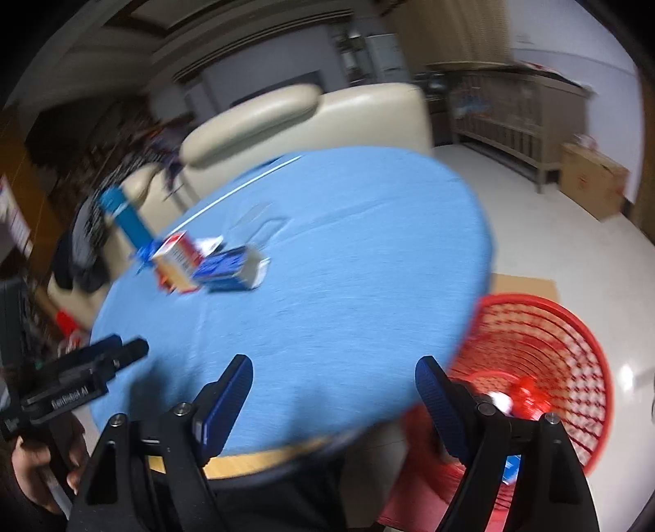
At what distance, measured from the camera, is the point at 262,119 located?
0.643m

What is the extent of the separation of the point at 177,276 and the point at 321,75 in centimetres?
475.5

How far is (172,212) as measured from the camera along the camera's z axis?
2.691ft

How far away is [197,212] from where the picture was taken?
66.0 centimetres

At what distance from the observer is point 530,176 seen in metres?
1.316

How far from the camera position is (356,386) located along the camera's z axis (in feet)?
0.583

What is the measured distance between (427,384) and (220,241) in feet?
1.323

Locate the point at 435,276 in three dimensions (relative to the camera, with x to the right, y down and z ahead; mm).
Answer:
(101, -12, 229)

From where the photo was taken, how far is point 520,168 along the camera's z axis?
1.412 m

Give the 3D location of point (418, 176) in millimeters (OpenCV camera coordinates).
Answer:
(153, -194, 390)

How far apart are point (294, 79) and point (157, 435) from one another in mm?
4920

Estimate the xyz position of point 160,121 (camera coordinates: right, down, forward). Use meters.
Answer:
(-3.226, -3.148, 3.127)

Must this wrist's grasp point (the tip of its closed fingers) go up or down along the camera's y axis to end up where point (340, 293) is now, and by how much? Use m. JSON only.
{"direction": "up", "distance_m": 0.031}

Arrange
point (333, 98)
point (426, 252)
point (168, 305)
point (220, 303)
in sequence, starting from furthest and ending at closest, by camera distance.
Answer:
point (333, 98) > point (168, 305) > point (220, 303) > point (426, 252)

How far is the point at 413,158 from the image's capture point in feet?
1.525

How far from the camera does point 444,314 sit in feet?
0.647

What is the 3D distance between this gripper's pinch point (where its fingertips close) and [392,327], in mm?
91

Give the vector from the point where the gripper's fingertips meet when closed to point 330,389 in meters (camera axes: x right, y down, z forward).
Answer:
(-0.002, 0.041, 0.053)

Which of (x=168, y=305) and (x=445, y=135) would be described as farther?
(x=445, y=135)

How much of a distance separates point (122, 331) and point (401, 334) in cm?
46.9

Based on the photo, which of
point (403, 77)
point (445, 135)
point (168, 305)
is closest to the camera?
point (168, 305)

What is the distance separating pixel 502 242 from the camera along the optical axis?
40.84 inches

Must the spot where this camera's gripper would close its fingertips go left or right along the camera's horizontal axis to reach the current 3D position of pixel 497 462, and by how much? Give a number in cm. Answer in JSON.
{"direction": "right", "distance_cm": 4.4}

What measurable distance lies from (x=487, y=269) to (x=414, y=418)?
0.520 ft

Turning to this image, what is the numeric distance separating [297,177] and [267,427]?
55.0 cm

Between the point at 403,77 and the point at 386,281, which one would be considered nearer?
the point at 386,281
